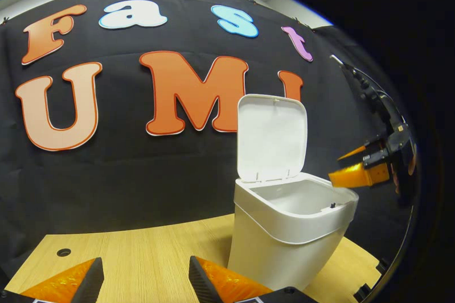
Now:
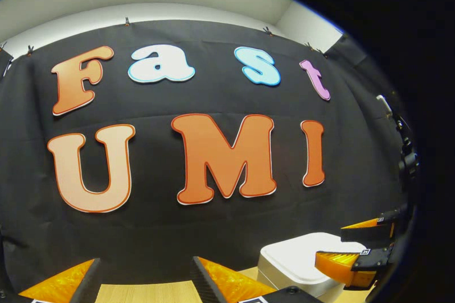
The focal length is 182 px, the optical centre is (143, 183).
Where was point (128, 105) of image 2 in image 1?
[97, 47]
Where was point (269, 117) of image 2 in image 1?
[243, 61]
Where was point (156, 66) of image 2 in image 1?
[128, 16]
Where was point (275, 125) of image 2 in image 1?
[250, 68]
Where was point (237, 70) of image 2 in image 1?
[212, 21]
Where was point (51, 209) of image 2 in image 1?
[20, 155]
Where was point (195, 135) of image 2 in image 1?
[163, 68]
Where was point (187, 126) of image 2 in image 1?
[155, 61]
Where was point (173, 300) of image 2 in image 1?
[150, 247]
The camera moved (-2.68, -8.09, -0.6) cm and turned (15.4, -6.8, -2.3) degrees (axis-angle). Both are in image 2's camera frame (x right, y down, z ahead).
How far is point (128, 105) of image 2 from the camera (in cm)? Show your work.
In image 1: (97, 47)
Lens distortion: too large to triangulate
Depth ≈ 52.2 cm
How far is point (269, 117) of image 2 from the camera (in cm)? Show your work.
In image 1: (243, 61)
Lens distortion: too large to triangulate
Depth ≈ 48.8 cm
